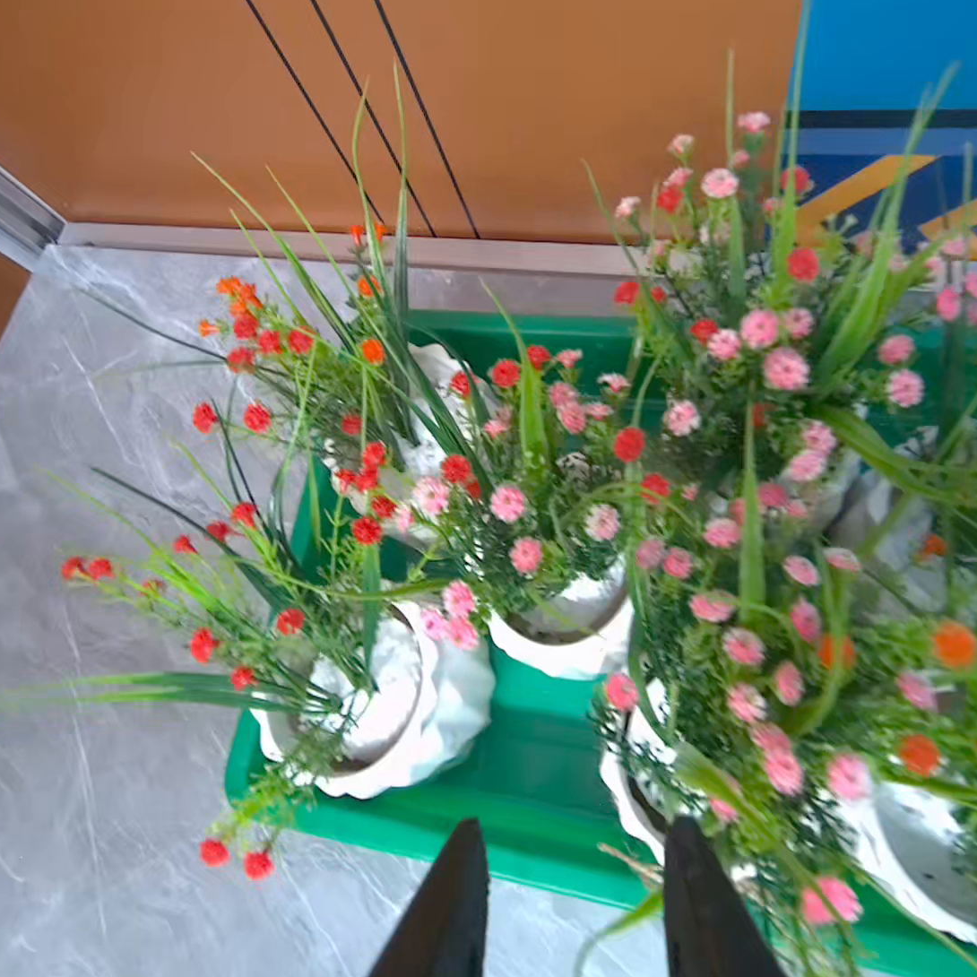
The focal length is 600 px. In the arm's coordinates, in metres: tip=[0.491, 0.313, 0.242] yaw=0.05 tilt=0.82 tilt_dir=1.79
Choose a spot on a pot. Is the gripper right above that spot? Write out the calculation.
Pot: at (416, 726)
Where the gripper would land: (648, 788)
Offset right in the image ≈ -0.099 m
Offset up in the image ≈ 0.021 m
Image right, in the arm's axes = (cos(yaw), sin(yaw)) = (cos(0.05), sin(0.05)) = (0.999, 0.050)
Image up, in the arm's axes = (-sin(yaw), cos(yaw)) = (-0.050, 0.999)
Move = offset right × image right + offset up × image up = -0.099 × (0.999, 0.050) + 0.021 × (-0.050, 0.999) = (-0.100, 0.016) m
New position = tip + move = (0.491, 0.313) + (-0.100, 0.016) = (0.391, 0.329) m
Distance to move = √((-0.100)² + 0.016²) = 0.101 m
Lined up (within 0.02 m)? 0.101 ≥ 0.02, so no
